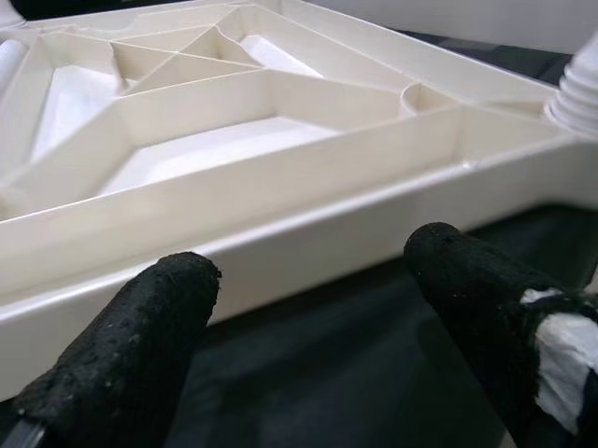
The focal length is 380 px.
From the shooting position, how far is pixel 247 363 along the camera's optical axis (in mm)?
121

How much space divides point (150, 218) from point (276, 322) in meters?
0.056

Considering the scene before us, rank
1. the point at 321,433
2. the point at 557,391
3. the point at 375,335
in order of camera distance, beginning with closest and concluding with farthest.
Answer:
the point at 557,391
the point at 321,433
the point at 375,335

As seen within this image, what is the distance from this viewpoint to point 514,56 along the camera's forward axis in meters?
0.355

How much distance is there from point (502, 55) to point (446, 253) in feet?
1.164

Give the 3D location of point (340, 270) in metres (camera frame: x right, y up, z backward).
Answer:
(0.013, -0.016, -0.134)

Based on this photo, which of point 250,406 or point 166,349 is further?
point 250,406

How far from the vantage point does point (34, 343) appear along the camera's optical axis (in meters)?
0.097

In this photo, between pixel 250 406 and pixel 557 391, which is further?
pixel 250 406

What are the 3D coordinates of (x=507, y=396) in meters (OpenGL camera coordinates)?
(0.035, -0.030, -0.066)

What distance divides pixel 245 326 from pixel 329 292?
0.103 feet

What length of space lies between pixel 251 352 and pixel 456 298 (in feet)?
0.231

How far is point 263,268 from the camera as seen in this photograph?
12.1cm

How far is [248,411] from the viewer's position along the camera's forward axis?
11.0cm

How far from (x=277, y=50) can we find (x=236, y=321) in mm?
271

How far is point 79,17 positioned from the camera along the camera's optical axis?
0.364 m

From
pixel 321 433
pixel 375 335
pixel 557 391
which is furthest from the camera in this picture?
pixel 375 335

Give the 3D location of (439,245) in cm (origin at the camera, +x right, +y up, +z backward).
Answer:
(3.1, -0.5, -8.9)

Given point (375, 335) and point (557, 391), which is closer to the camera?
point (557, 391)

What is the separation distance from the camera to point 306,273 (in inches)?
5.07

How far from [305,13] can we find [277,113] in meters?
0.166

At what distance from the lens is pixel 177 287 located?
8.2 centimetres

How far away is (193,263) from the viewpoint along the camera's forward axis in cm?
9.1
